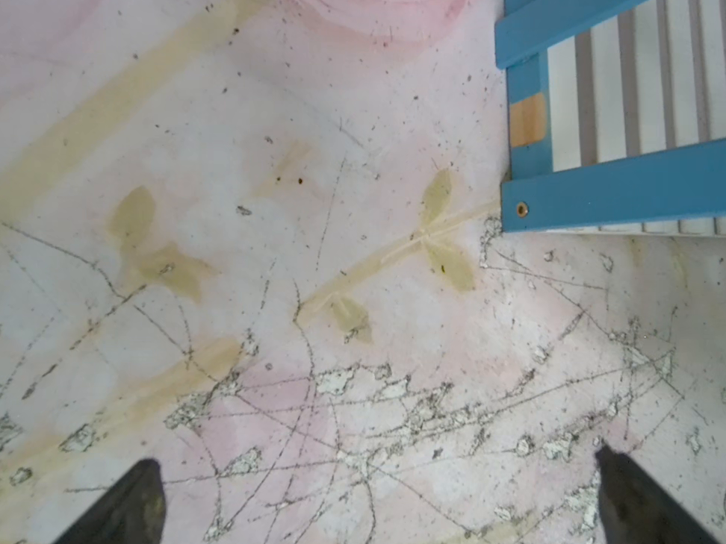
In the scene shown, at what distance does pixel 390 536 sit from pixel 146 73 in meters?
0.173

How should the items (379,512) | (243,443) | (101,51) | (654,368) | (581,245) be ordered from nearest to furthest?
(101,51) < (243,443) < (379,512) < (581,245) < (654,368)

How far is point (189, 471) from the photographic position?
166mm

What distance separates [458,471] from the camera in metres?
0.210

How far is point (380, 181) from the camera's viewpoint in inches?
7.62

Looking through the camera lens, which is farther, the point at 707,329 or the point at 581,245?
the point at 707,329

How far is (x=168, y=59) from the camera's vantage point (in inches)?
6.28

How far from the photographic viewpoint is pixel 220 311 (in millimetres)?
169

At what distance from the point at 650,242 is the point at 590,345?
6.9 cm

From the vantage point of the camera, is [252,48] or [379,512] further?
[379,512]

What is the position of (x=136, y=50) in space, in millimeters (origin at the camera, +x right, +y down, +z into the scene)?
(-72, -67, 155)

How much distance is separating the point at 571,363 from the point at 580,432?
0.030m

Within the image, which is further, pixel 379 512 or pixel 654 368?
pixel 654 368

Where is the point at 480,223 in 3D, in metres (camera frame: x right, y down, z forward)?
(0.051, -0.021, 0.215)

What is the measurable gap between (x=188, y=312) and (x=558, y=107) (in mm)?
168

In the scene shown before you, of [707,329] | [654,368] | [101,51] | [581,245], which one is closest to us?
[101,51]

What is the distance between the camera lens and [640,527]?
0.085 meters

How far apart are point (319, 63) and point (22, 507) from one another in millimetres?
155

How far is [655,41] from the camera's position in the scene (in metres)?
0.242

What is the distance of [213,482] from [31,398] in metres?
0.057

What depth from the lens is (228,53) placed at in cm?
16.8

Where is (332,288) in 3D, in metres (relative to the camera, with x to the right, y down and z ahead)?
(-0.011, 0.004, 0.185)

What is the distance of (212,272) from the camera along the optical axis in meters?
0.167
